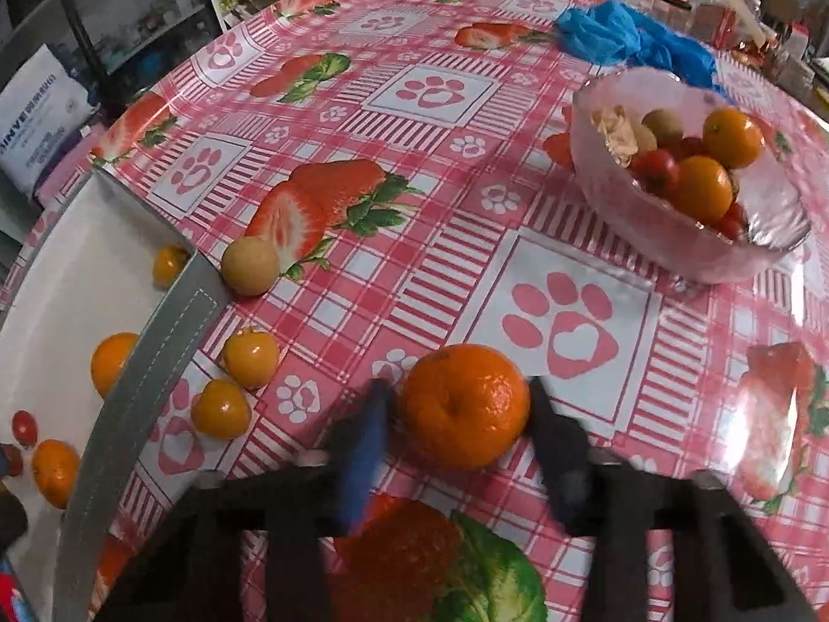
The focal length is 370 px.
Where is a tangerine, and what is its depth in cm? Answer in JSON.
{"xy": [465, 398], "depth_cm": 9.7}
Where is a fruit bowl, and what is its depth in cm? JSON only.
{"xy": [689, 248], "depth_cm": 11.5}
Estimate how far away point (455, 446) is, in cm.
9.6
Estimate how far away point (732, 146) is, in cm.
13.2
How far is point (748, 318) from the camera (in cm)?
13.8
